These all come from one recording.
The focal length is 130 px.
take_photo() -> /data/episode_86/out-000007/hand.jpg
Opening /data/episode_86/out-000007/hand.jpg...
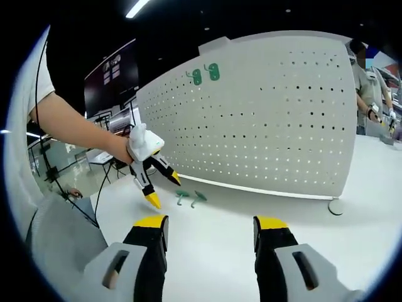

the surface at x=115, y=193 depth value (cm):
43
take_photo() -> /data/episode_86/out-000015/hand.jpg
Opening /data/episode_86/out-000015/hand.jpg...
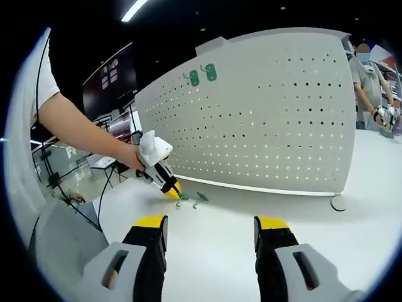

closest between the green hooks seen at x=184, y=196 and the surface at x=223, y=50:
surface at x=223, y=50
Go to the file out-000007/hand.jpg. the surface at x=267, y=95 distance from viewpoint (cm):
23
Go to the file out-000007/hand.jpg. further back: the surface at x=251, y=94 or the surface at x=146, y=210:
surface at x=146, y=210
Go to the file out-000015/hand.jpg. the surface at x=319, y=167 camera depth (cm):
22
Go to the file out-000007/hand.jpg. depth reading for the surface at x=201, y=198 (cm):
35
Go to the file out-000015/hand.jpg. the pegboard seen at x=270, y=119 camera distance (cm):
25
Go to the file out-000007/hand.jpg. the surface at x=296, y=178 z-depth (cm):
26
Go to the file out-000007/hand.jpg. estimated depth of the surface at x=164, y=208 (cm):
33
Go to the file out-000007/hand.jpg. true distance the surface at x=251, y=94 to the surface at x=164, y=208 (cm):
36
